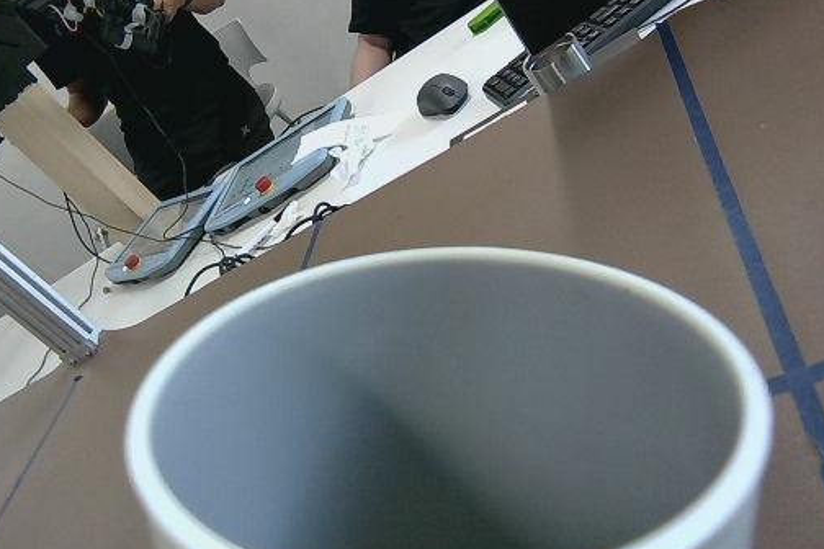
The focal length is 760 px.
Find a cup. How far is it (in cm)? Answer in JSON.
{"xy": [437, 406], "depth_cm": 14.2}
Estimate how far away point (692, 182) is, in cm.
49.2
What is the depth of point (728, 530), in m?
0.088
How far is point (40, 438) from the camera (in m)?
0.918
